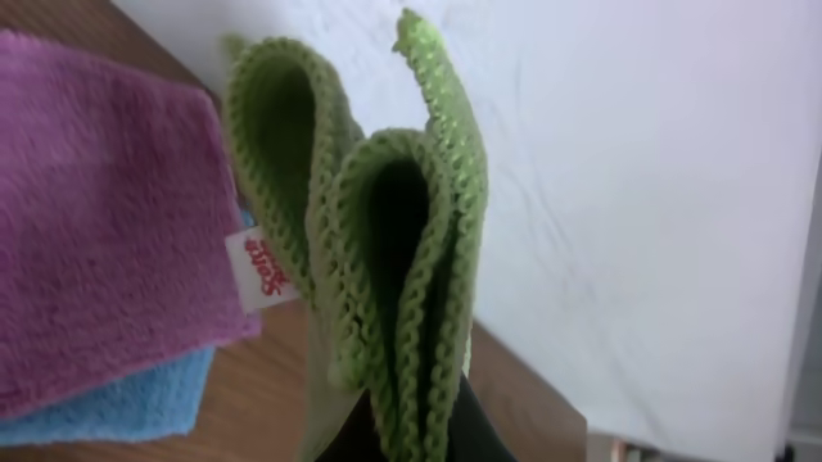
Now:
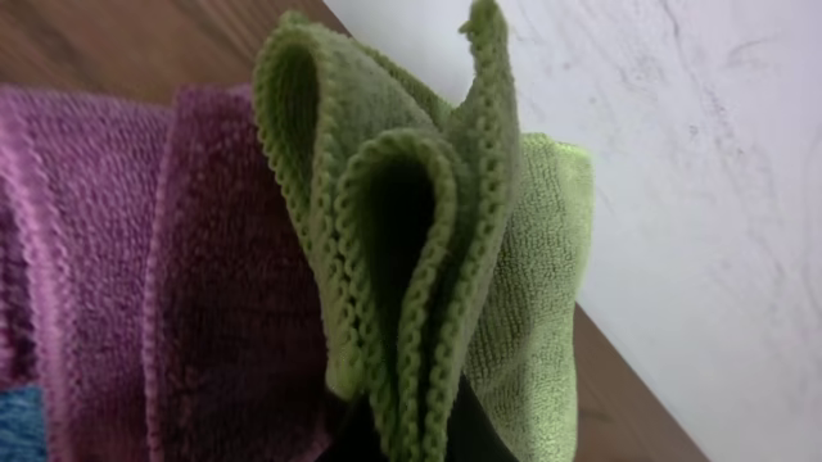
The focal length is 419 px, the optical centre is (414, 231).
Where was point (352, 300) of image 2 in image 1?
moved
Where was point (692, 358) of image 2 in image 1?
[491, 280]
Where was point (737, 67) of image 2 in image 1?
[451, 29]
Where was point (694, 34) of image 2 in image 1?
[413, 0]
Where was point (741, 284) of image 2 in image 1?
[506, 212]
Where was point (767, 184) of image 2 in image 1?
[498, 127]
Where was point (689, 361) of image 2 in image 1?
[489, 282]
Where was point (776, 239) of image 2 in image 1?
[517, 172]
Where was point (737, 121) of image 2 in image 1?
[464, 75]
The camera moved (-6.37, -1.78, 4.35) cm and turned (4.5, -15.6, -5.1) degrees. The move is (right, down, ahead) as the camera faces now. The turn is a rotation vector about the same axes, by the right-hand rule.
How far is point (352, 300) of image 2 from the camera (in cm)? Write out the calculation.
Same point in image 1: it moved, so can't triangulate
Depth ≈ 7.1 cm
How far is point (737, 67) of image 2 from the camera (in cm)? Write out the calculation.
Same point in image 1: (451, 29)
Lens distortion: small
Without the rotation = (451, 29) rotated by (-4.5, 15.6, 5.1) degrees = (586, 65)
Shift in x = 586 − 737 = -151 px
Pixels from centre = 586 − 414 = 172 px
Depth = (focal length × move right − pixels from centre × move ahead) / shift = (419 × (-6.37) − 172 × 4.35) / (-151) = (-2669.03 − 748.2) / (-151) = -3417.23 / (-151) = 22.6 cm
